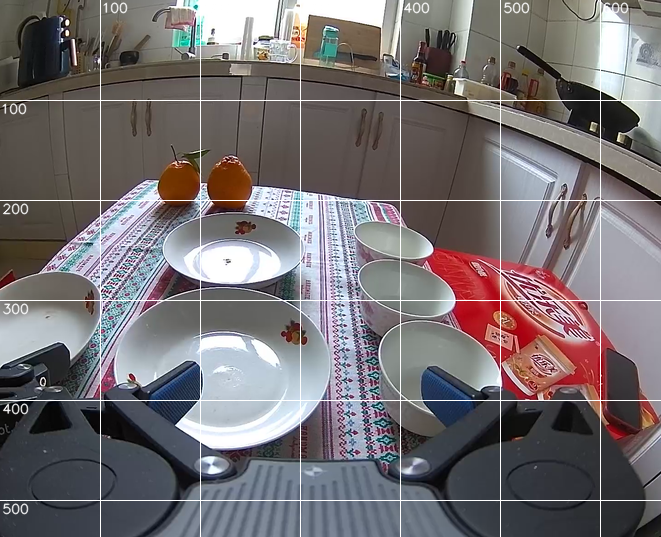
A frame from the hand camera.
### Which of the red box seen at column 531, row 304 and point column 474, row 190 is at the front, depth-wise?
The red box seen at column 531, row 304 is nearer the lens.

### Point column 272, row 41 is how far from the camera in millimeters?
1089 mm.

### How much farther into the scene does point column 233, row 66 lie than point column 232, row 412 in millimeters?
I'd say 719 mm.

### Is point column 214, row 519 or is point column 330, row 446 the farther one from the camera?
Point column 330, row 446.

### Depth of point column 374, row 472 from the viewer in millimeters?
Depth: 53 mm.

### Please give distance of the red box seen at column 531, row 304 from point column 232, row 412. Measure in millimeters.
About 481 mm.

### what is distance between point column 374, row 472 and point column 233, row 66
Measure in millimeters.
Approximately 1204 mm.

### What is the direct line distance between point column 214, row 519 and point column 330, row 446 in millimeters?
I get 220 mm.

